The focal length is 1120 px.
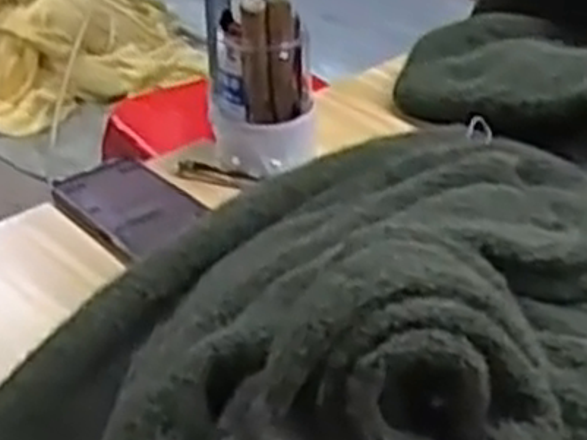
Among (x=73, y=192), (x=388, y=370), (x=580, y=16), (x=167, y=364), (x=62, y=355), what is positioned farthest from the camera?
(x=580, y=16)

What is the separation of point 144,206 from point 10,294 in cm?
11.5

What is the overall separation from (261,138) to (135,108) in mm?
605

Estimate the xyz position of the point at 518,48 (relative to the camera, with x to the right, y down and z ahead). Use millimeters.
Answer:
(188, -143, 920)

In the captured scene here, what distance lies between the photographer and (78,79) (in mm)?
2373

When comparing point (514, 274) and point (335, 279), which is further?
point (514, 274)

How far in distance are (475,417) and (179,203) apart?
34.8cm

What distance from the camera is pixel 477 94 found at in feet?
2.963

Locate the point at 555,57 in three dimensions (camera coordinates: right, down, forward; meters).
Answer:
(0.212, -0.131, 0.894)

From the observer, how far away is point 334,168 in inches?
31.51

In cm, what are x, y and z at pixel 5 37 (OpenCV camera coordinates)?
(-62.2, -39.5, 242.9)

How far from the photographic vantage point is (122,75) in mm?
2478

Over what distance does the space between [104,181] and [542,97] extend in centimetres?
34.3

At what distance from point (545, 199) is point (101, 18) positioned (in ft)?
5.927

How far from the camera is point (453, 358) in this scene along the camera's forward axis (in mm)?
521

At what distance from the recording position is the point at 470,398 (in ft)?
1.757

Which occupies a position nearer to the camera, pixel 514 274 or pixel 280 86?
pixel 514 274

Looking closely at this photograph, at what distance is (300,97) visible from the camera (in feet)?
2.930

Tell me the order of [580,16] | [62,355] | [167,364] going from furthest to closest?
[580,16], [62,355], [167,364]

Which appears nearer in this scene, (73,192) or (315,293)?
(315,293)

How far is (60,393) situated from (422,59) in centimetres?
49.5

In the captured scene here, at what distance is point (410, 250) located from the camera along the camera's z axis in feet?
1.837

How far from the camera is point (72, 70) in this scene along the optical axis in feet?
7.766
